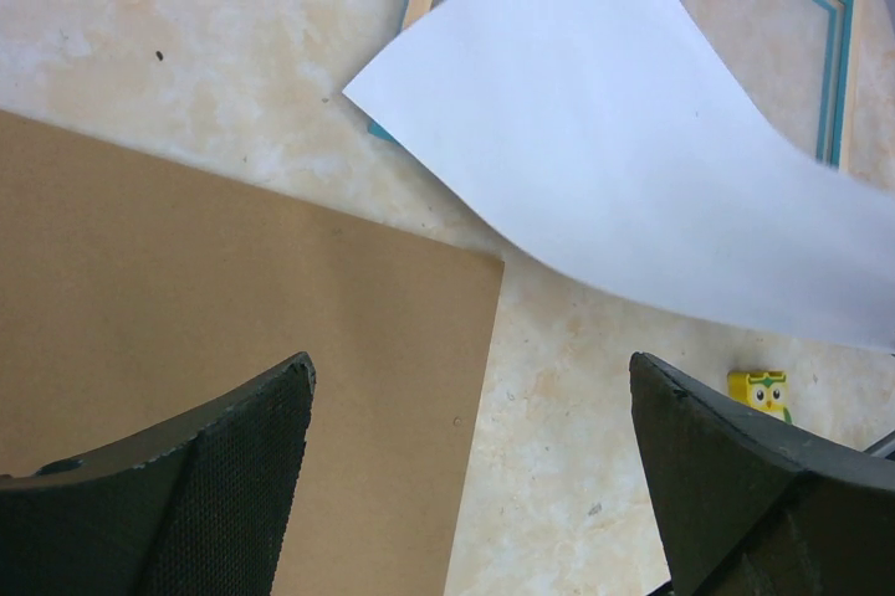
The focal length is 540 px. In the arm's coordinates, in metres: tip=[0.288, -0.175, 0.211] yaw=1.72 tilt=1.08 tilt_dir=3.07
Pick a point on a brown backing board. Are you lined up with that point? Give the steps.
Brown backing board: at (139, 276)
Spot straight below the gripper: (350, 377)
Offset right in the image ≈ -0.116 m
Offset up in the image ≈ 0.053 m
Image right, in the arm's axes = (cos(yaw), sin(yaw)) = (cos(1.72), sin(1.72)) = (-0.149, 0.989)
Image up, in the arm's axes = (-sin(yaw), cos(yaw)) = (-0.989, -0.149)
Move = offset right × image right + offset up × image up = -0.116 × (-0.149, 0.989) + 0.053 × (-0.989, -0.149) = (-0.035, -0.123) m
Goal = tip + move = (0.288, -0.175) + (-0.035, -0.123) = (0.253, -0.298) m
Length of the move = √((-0.035)² + (-0.123)²) = 0.128 m
Lined up (within 0.02 m)? 0.128 ≥ 0.02, so no
